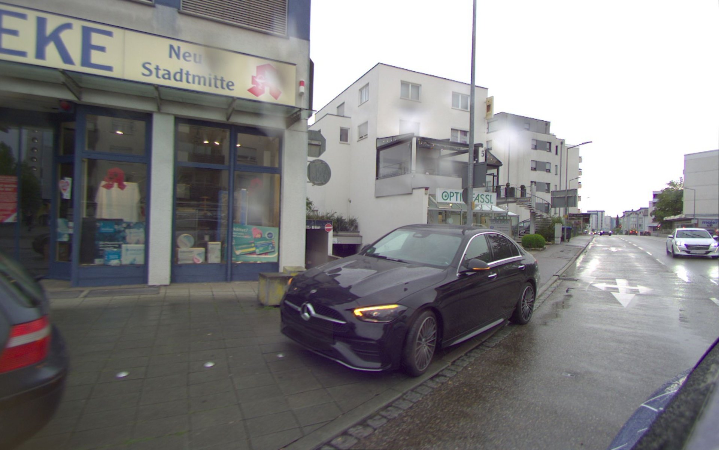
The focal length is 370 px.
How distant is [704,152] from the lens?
74293 mm

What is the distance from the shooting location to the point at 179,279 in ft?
23.1

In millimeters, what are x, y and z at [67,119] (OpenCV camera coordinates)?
(-5407, -1840, 6996)

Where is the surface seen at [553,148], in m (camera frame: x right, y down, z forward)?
(28.41, -9.89, 53.21)

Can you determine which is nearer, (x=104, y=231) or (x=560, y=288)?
(x=104, y=231)

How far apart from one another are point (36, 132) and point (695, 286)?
16523 millimetres

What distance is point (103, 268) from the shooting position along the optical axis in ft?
21.4

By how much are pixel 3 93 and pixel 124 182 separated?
2121mm

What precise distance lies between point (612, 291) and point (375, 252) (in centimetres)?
664

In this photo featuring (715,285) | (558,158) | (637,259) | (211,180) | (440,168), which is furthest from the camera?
(558,158)

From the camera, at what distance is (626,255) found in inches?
753

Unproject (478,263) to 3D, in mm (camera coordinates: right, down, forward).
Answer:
(1453, 477, 4366)

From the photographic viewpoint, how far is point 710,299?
771cm

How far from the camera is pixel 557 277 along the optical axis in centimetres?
1092

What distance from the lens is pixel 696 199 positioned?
248ft

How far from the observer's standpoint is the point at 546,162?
5252 centimetres

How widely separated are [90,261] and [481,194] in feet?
71.6

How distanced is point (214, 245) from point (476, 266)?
5181 mm

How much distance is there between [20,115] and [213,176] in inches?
291

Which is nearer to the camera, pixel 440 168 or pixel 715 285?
pixel 715 285

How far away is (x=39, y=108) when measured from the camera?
6859 millimetres

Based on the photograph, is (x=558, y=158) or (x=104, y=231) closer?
(x=104, y=231)

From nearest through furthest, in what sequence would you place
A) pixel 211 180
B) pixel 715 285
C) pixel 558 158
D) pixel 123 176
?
pixel 123 176 → pixel 715 285 → pixel 211 180 → pixel 558 158
